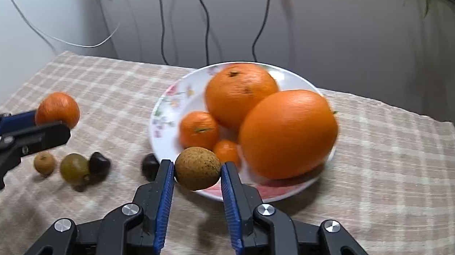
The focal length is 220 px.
1. Cropping away the lower part of the picture bit by bit, which of the tiny orange fruit at x=197, y=128 or the small brown fruit at x=197, y=167 is the last to remain?
the tiny orange fruit
2. Which is safer from a crop that removes the bottom part of the photo, the tiny orange fruit at x=197, y=128 or the small brown fruit at x=197, y=167?
the tiny orange fruit
